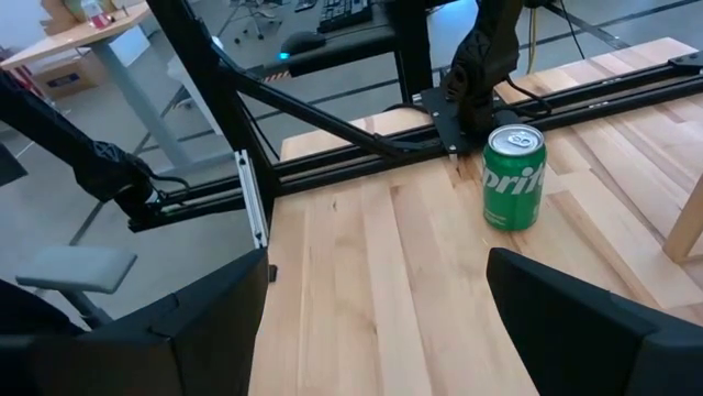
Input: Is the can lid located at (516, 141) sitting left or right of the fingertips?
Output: Right
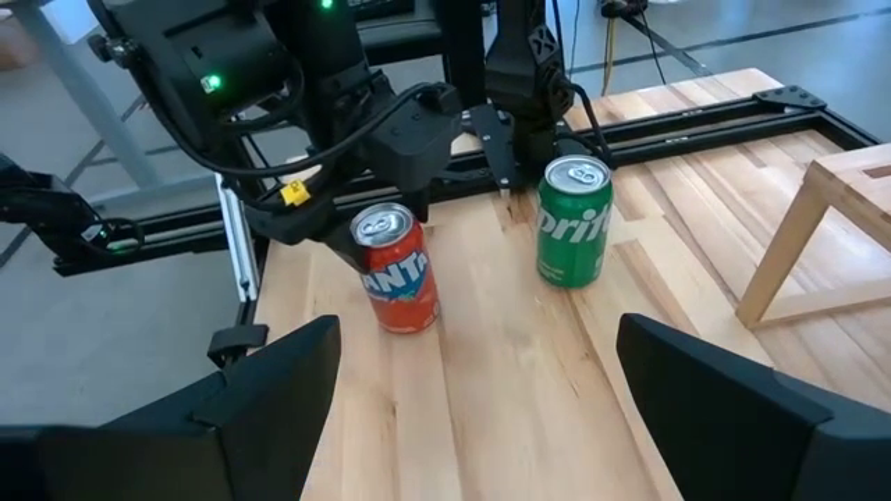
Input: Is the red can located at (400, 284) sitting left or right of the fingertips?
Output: Left
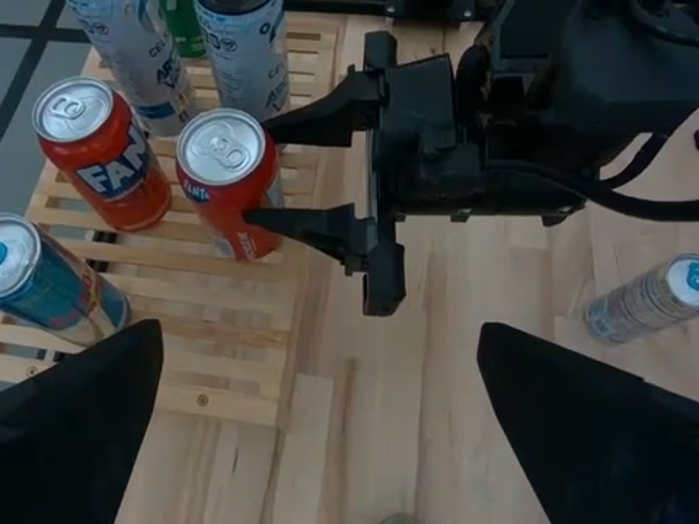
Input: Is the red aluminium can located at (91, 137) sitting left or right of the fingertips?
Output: Left
